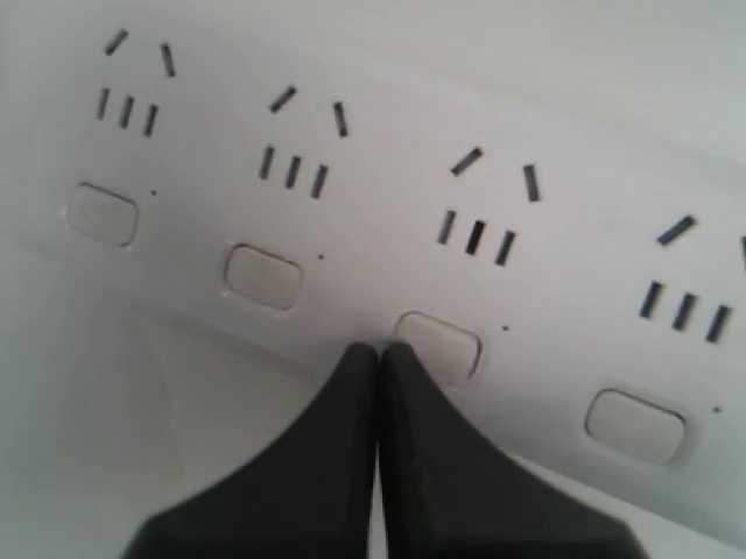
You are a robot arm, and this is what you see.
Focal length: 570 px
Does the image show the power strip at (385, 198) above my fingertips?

Yes.

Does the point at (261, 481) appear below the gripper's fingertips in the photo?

Yes.

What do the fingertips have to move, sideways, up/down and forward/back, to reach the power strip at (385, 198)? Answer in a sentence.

Measured from the fingertips in the gripper frame, the power strip at (385, 198) lies 2 millimetres right, 41 millimetres up and 20 millimetres forward.

